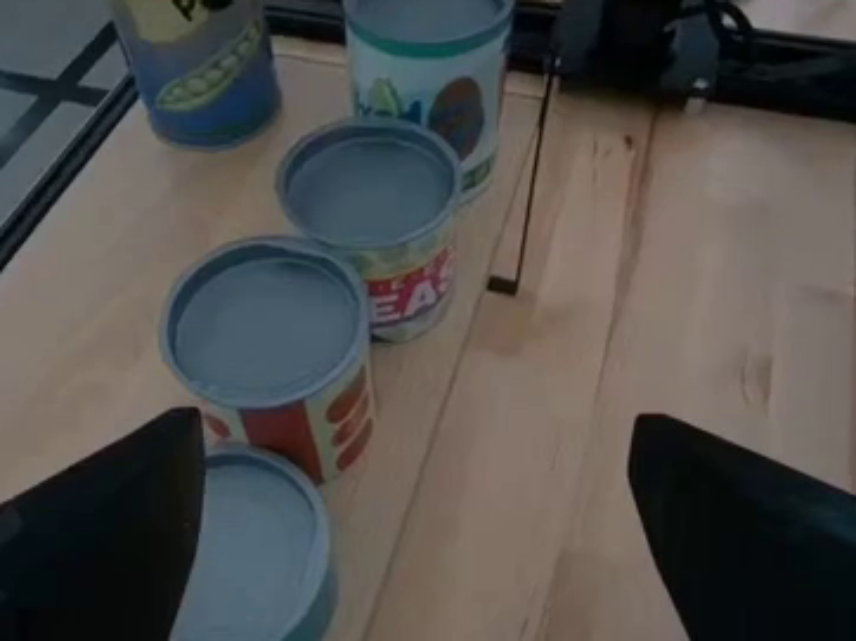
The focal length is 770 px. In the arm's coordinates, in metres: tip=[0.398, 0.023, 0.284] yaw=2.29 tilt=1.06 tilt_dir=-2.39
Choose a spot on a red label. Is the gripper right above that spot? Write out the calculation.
Red label: pixel (403, 294)
Going straight down, the gripper lands: below the picture
Offset right in the picture: about -0.003 m
Offset up in the picture: about 0.122 m
Picture right, in the arm's axes = (cos(yaw), sin(yaw)) = (cos(2.29), sin(2.29)) = (-0.659, 0.752)
Picture up, in the arm's axes = (-sin(yaw), cos(yaw)) = (-0.752, -0.659)
Move = offset right * picture right + offset up * picture up = -0.003 * (-0.659, 0.752) + 0.122 * (-0.752, -0.659) = (-0.090, -0.083) m
Goal = tip + move = (0.398, 0.023) + (-0.090, -0.083) = (0.308, -0.060) m
Length of the move = sqrt((-0.090)^2 + (-0.083)^2) = 0.122 m
Lined up (within 0.02 m)? 0.122 >= 0.02, so no
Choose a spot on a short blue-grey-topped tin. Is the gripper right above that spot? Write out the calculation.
Short blue-grey-topped tin: pixel (261, 587)
Going straight down, the gripper lands: below the picture
Offset right in the picture: about -0.044 m
Offset up in the picture: about 0.025 m
Picture right, in the arm's axes = (cos(yaw), sin(yaw)) = (cos(2.29), sin(2.29)) = (-0.659, 0.752)
Picture up, in the arm's axes = (-sin(yaw), cos(yaw)) = (-0.752, -0.659)
Move = offset right * picture right + offset up * picture up = -0.044 * (-0.659, 0.752) + 0.025 * (-0.752, -0.659) = (0.010, -0.050) m
Goal = tip + move = (0.398, 0.023) + (0.010, -0.050) = (0.408, -0.027) m
Length of the move = sqrt(0.010^2 + (-0.050)^2) = 0.051 m
Lined up (within 0.02 m)? 0.051 >= 0.02, so no
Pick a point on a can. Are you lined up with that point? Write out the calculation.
Can: pixel (367, 176)
Going straight down, the gripper lands: below the picture
Offset right in the picture: about -0.014 m
Offset up in the picture: about 0.156 m
Picture right, in the arm's axes = (cos(yaw), sin(yaw)) = (cos(2.29), sin(2.29)) = (-0.659, 0.752)
Picture up, in the arm's axes = (-sin(yaw), cos(yaw)) = (-0.752, -0.659)
Move = offset right * picture right + offset up * picture up = -0.014 * (-0.659, 0.752) + 0.156 * (-0.752, -0.659) = (-0.108, -0.113) m
Goal = tip + move = (0.398, 0.023) + (-0.108, -0.113) = (0.290, -0.090) m
Length of the move = sqrt((-0.108)^2 + (-0.113)^2) = 0.156 m
Lined up (within 0.02 m)? 0.156 >= 0.02, so no
